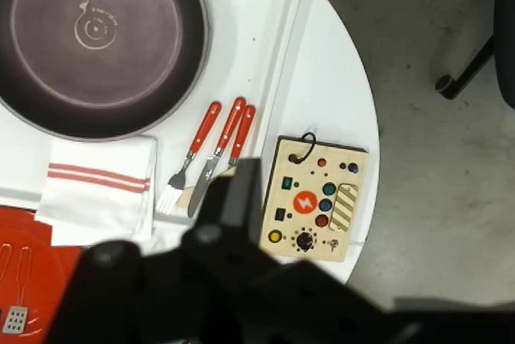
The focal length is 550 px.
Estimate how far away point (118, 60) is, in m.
0.794
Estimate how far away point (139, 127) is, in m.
0.792
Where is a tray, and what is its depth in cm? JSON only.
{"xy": [245, 9], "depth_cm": 81.1}
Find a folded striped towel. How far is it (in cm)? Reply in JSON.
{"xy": [99, 197], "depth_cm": 84.5}
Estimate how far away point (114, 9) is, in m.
0.774
